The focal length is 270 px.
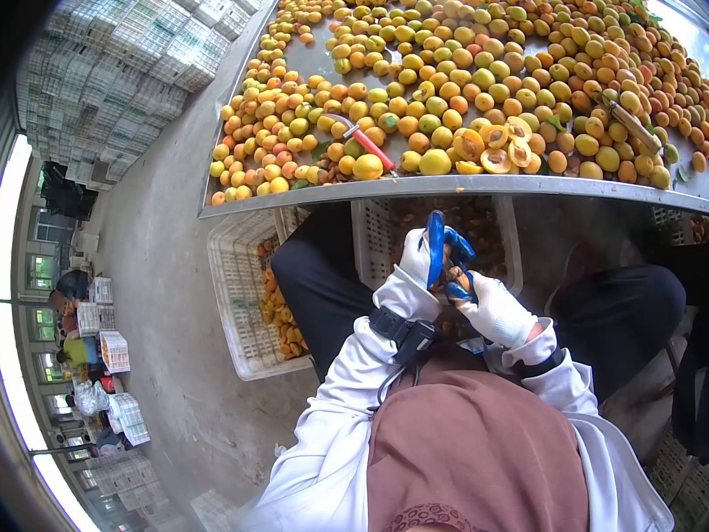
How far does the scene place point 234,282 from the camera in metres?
0.915

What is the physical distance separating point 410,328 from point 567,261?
22.75 inches

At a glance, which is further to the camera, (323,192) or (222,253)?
(222,253)

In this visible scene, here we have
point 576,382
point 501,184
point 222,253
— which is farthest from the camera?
point 222,253

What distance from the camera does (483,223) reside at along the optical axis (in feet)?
2.117

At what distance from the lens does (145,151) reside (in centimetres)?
200.1

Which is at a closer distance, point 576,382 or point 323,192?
point 576,382

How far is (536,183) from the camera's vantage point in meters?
0.302

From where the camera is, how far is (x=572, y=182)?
10.94 inches

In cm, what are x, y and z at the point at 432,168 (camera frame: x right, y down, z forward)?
(11.7, -14.9, 38.4)

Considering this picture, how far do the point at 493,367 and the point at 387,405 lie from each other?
0.572 ft

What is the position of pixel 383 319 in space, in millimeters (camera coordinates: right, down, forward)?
(41, 76, 378)

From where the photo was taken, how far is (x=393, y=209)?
83.9 centimetres

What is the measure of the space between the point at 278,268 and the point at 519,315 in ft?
1.317

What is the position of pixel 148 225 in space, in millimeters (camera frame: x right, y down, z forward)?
(-1692, -323, 1728)

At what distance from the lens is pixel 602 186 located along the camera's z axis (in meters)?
0.252

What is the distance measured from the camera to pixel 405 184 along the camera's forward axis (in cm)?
39.2

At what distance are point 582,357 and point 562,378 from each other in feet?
1.537

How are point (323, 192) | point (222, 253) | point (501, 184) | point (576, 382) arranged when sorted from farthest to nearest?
point (222, 253), point (323, 192), point (501, 184), point (576, 382)

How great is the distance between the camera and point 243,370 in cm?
78.4

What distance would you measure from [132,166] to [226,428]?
9.411 feet

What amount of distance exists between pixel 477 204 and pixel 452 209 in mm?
76
